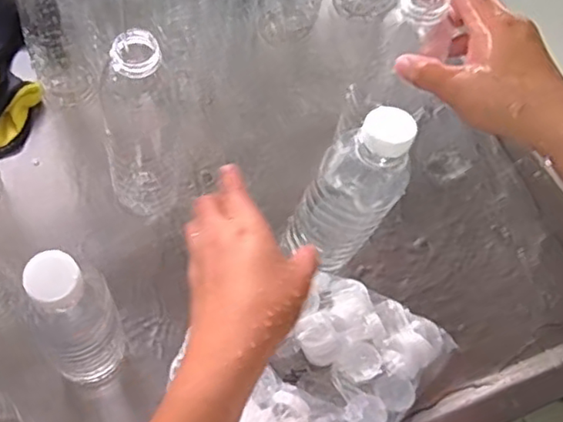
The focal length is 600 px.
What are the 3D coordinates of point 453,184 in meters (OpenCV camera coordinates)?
(0.162, -0.025, 0.624)

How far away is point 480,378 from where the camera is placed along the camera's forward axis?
21.34 inches

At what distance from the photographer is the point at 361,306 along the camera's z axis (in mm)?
530

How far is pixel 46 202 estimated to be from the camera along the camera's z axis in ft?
1.822

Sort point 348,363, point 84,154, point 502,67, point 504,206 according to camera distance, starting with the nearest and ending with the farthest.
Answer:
point 502,67 < point 348,363 < point 84,154 < point 504,206

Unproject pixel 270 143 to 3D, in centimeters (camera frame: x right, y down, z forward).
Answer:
(-1.3, -6.8, 61.4)

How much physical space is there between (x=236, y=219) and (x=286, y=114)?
266 mm

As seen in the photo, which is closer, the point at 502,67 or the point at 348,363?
the point at 502,67

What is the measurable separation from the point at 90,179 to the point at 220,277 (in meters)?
0.252

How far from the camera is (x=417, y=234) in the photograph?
600 millimetres

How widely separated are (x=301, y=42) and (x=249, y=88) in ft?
0.292

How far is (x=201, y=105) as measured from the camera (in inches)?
24.33

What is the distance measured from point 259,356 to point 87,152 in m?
0.324

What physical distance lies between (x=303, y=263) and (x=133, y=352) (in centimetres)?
19.8

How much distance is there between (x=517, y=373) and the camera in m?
0.550

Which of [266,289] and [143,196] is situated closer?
[266,289]

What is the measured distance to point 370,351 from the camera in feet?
1.690

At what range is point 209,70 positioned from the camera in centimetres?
63.8

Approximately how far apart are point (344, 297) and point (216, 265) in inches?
7.59

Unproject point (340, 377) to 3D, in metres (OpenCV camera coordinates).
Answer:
(0.047, 0.139, 0.508)

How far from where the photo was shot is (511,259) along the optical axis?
604 mm

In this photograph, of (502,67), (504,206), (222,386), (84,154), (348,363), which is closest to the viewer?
(222,386)

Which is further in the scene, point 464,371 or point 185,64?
point 185,64
